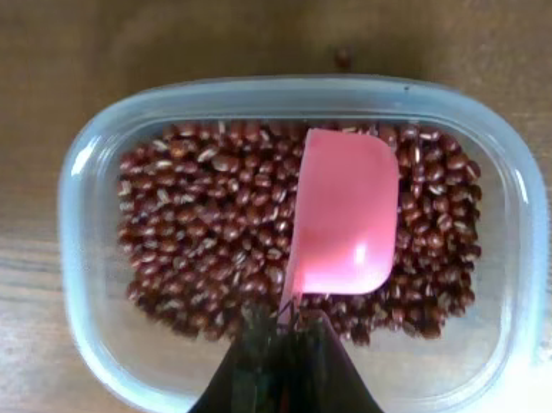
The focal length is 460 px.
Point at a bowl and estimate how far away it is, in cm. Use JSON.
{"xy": [440, 378], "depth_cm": 22.2}
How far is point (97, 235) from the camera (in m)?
0.170
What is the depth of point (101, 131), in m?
0.156
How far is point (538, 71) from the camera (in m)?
0.201
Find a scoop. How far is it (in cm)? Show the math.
Pixel: (345, 218)
Opposite edges: (335, 293), (358, 135)
Span in pixels = sqrt((358 - 335)**2 + (293 - 135)**2) = 160 px
True span ~ 4.2 cm
Depth = focal length * true span / span in pixels = 460 * 4.2 / 160 = 12.1 cm
